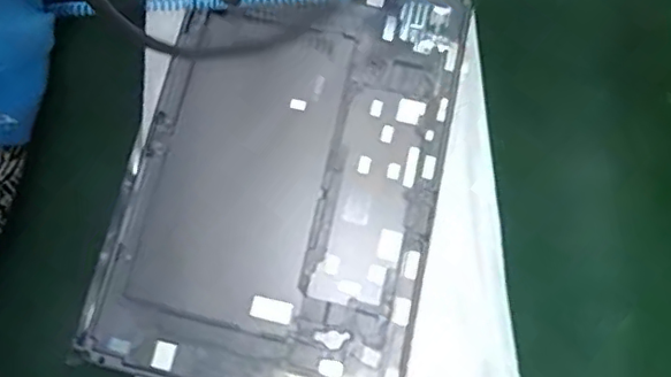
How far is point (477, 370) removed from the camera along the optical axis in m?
0.353

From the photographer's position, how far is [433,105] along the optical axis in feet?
1.259

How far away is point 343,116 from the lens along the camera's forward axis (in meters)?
0.383

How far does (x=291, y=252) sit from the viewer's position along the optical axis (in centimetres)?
36.4

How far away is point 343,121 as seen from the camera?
1.255 feet

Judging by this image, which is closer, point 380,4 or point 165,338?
point 165,338

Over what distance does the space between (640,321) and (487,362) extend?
0.276 ft

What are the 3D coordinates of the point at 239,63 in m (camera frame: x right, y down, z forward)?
(-0.058, -0.075, 0.385)

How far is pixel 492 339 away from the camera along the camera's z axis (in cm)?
35.6

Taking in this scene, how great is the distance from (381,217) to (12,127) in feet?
0.662

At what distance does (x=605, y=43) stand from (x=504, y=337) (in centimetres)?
18.9

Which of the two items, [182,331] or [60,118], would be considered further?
[60,118]

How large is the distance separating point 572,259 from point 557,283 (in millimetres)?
16

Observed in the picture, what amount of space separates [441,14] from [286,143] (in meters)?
0.123

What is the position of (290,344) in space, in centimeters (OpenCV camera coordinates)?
(-2.5, 8.2, 35.5)

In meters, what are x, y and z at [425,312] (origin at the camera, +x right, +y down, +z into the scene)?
(0.047, 0.065, 0.359)

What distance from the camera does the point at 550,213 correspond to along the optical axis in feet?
1.241

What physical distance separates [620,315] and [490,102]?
5.24 inches

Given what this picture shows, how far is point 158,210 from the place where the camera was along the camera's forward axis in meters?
0.366

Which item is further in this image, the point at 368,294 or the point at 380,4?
the point at 380,4

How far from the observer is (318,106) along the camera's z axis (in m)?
0.383
